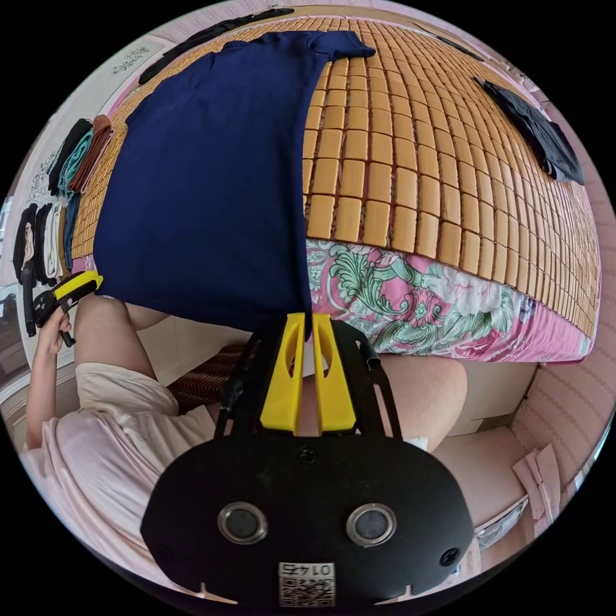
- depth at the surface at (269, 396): 67 mm
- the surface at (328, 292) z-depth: 151 mm
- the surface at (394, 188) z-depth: 119 mm
